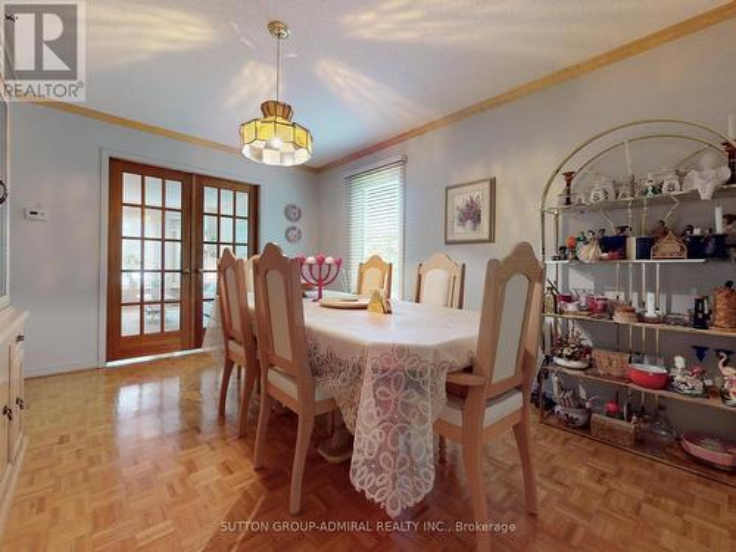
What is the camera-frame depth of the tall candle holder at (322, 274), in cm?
222.7
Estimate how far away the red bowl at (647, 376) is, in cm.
184.3
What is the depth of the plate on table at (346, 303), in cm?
198.0
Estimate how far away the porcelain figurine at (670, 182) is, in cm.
186.1
